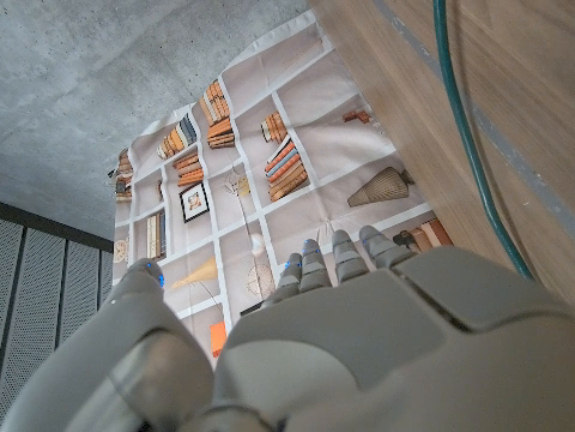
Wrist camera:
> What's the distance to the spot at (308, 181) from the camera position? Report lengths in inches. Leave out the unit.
26.0
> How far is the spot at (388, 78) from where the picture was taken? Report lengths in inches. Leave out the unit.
19.1
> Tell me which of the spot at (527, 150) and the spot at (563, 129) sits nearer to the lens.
spot at (563, 129)
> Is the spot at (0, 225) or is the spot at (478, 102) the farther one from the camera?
spot at (0, 225)
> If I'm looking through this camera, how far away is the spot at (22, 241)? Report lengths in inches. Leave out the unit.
45.7
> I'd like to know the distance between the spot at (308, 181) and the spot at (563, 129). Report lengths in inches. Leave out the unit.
18.7
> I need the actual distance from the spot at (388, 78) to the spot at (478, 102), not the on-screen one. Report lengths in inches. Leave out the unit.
9.1
